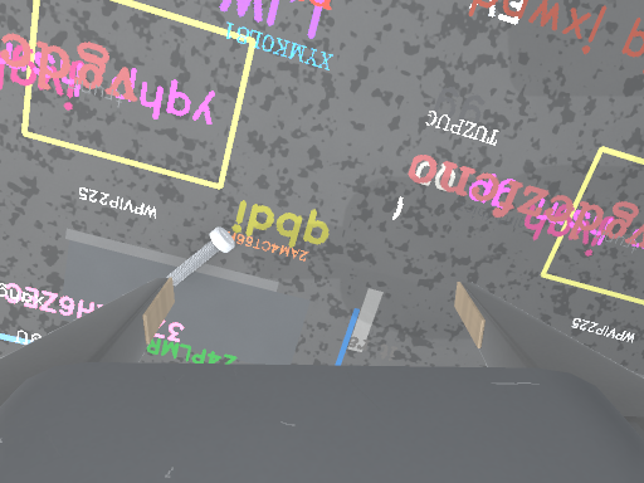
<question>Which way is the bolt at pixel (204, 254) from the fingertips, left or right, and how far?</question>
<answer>left: 49 millimetres</answer>
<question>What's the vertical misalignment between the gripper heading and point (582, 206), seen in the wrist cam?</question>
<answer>up: 10 millimetres</answer>
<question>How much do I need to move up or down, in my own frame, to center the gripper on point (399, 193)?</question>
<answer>up: 17 millimetres</answer>
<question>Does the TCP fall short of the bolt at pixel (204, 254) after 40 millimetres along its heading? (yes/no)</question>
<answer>yes</answer>
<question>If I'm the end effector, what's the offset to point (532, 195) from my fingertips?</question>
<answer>right: 96 millimetres / up: 15 millimetres / forward: 64 millimetres</answer>
